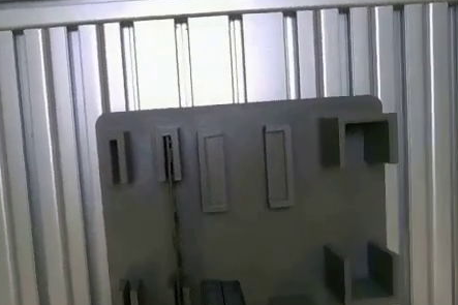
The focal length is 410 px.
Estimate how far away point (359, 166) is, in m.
0.296
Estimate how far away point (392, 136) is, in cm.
25.7
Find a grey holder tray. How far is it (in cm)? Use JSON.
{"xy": [278, 182], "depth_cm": 28.9}
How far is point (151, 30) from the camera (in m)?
0.297
